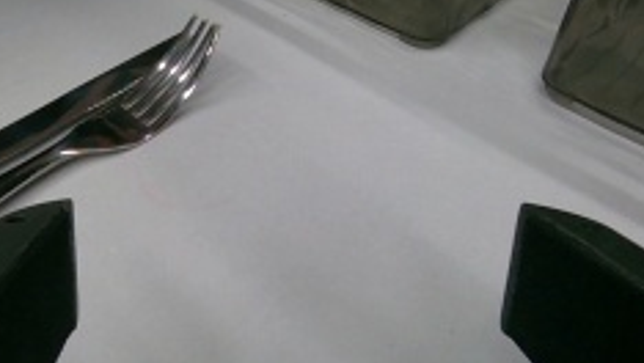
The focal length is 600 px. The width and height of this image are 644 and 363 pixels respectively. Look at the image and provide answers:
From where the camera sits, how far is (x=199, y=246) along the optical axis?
0.166m

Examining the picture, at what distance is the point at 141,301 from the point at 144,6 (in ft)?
0.485

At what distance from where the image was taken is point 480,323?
15.3 centimetres

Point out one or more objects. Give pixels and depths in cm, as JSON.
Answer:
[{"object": "fork", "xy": [127, 114], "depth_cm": 19.8}, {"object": "knife", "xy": [34, 130], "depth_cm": 18.8}]

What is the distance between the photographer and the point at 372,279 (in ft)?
0.528

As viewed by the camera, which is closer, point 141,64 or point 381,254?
point 381,254

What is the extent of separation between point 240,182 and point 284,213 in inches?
0.72

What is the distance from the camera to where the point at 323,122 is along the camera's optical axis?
0.202m

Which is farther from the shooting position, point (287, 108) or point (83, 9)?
point (83, 9)

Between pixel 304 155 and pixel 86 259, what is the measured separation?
74 mm

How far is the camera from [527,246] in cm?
9.6

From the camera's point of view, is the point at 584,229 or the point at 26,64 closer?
the point at 584,229

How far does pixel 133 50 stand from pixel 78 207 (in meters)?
0.081

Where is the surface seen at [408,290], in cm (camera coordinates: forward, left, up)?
(15.9, -2.2, -2.8)

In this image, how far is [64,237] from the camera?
0.275 ft

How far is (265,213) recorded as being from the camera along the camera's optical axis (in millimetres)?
174

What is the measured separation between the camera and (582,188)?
0.186 m

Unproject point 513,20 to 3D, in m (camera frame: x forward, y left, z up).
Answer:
(0.245, -0.072, 0.062)
